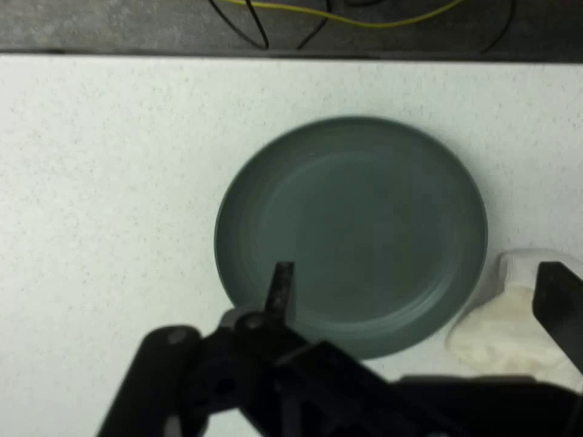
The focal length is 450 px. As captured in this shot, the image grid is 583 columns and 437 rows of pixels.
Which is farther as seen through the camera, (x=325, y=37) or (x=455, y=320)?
(x=325, y=37)

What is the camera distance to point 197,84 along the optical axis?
1.308ft

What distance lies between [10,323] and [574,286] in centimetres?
54.2

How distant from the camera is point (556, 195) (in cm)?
41.2

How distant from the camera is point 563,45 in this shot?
113.9 centimetres

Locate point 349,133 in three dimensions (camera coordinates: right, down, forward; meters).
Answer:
(0.052, -0.075, 0.392)

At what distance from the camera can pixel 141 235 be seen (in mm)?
455

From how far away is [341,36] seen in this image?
1.169 meters

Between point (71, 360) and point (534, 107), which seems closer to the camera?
point (534, 107)

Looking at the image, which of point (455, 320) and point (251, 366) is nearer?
point (251, 366)

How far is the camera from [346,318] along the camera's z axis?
0.471 meters

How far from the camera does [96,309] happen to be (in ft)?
1.606

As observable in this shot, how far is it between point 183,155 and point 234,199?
0.209 feet

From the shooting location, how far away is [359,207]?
0.426 metres

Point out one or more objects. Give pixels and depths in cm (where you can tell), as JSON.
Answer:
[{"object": "round grey-green plate", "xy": [355, 230], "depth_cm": 43.5}, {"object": "yellow cable", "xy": [385, 25]}, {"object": "cloth", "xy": [507, 337], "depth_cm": 45.4}, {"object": "table", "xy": [87, 181], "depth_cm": 43.8}]

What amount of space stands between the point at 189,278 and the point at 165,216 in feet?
0.227

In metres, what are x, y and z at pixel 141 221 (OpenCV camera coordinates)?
(-0.146, 0.003, 0.450)
